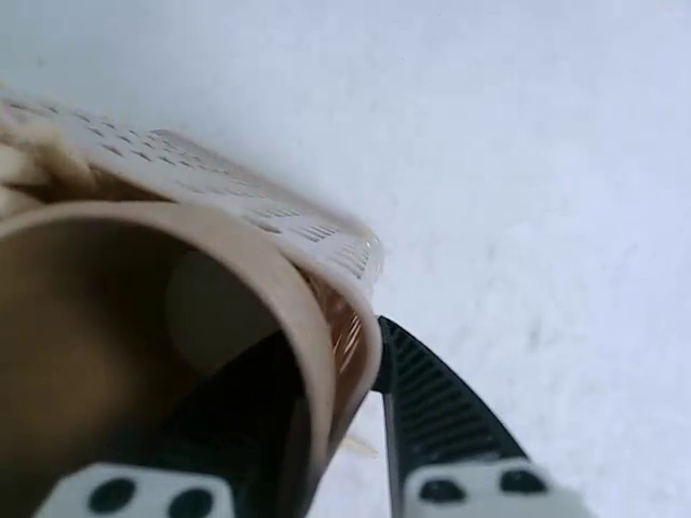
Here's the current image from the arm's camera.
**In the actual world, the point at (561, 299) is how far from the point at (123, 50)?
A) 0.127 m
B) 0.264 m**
B)

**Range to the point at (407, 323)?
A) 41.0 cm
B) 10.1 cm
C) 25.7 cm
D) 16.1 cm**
C)

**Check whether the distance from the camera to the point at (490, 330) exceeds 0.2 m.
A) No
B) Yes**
B)

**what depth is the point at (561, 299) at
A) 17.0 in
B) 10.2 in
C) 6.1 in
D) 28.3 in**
B)

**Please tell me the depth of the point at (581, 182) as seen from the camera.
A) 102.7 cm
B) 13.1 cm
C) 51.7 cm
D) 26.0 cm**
D)

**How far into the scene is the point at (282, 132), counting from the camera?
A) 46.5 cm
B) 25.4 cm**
B)

